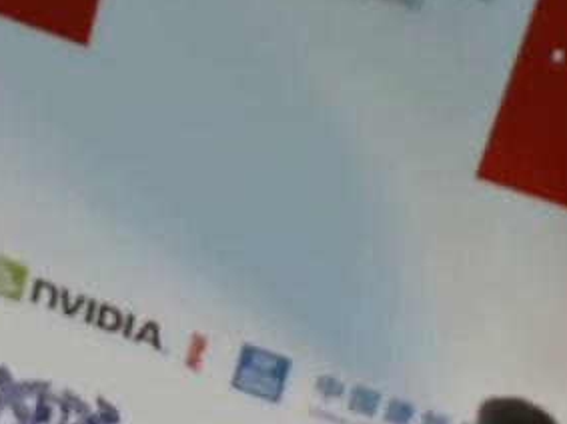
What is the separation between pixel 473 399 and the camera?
16.0 cm

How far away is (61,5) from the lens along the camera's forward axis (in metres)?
0.162

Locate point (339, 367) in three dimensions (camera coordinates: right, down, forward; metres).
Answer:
(0.008, 0.021, 0.165)

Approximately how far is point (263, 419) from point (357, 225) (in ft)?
0.108

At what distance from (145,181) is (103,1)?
25 millimetres

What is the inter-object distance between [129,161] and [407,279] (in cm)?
4.1

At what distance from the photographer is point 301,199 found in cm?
15.9

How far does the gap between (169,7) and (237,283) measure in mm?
38

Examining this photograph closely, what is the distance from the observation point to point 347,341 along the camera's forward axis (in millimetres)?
163

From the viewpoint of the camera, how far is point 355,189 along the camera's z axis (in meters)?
0.156

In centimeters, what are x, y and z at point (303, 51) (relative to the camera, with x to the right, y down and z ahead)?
(0.3, -2.0, 15.3)

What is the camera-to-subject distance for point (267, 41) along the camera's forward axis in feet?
0.505

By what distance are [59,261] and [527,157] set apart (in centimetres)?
6.8

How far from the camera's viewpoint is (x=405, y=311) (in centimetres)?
15.9

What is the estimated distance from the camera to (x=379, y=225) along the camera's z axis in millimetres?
156

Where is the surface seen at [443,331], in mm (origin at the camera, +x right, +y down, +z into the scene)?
(21, 15, 158)

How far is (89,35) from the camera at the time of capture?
162 millimetres

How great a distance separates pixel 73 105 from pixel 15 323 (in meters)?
0.035
